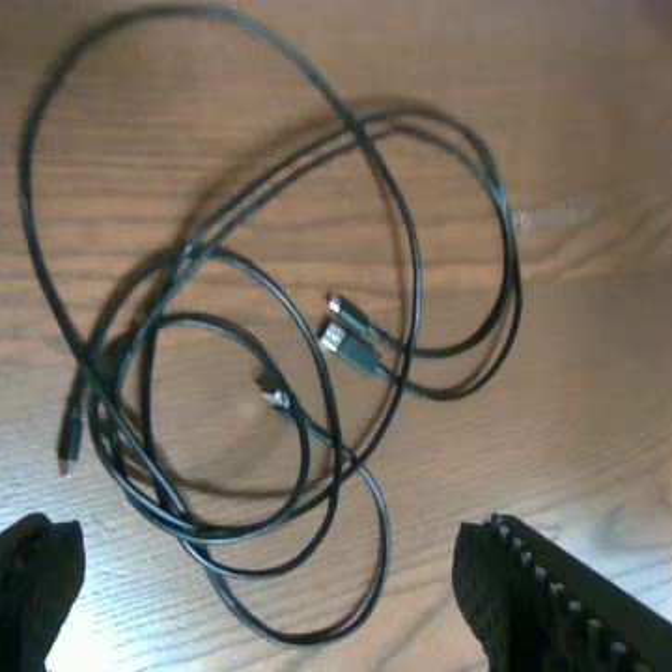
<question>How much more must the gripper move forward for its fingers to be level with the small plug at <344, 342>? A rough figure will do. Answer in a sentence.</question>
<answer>That'd be 23 cm.</answer>
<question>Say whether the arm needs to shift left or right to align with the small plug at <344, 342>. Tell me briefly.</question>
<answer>Right, I think.</answer>
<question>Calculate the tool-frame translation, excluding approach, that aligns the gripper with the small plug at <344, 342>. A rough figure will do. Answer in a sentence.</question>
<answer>You'd move 4 cm to the right and 8 cm down.</answer>
